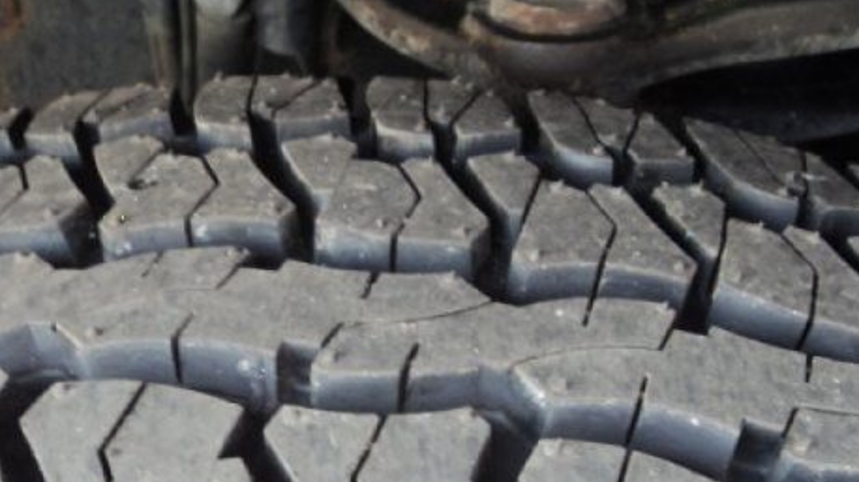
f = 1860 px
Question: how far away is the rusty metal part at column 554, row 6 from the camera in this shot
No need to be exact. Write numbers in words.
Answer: sixty-one centimetres

